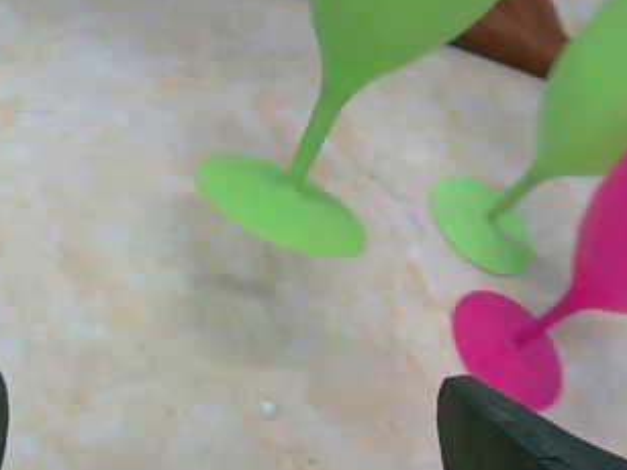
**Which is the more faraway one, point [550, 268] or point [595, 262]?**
point [550, 268]

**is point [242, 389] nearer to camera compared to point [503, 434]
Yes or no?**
no

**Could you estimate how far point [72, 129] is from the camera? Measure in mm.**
382

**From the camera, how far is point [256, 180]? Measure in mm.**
317

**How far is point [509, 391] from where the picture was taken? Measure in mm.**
424

